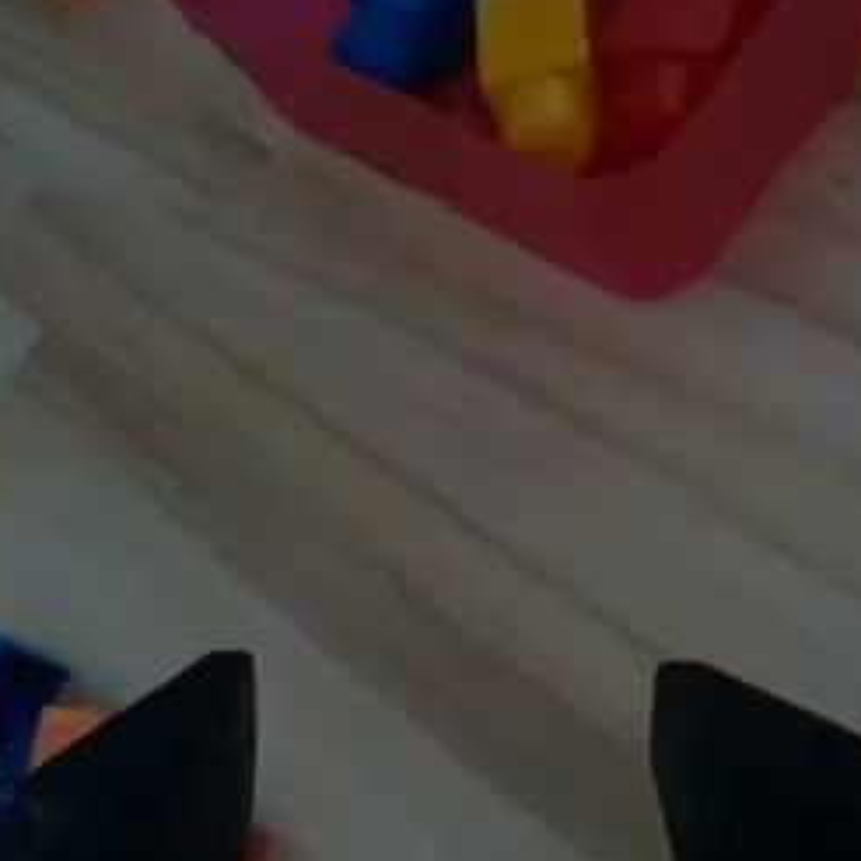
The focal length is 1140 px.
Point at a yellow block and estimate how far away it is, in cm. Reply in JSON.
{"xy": [533, 22], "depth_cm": 31.9}
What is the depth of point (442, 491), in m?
0.31
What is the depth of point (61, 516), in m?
0.36
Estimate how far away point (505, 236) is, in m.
0.34
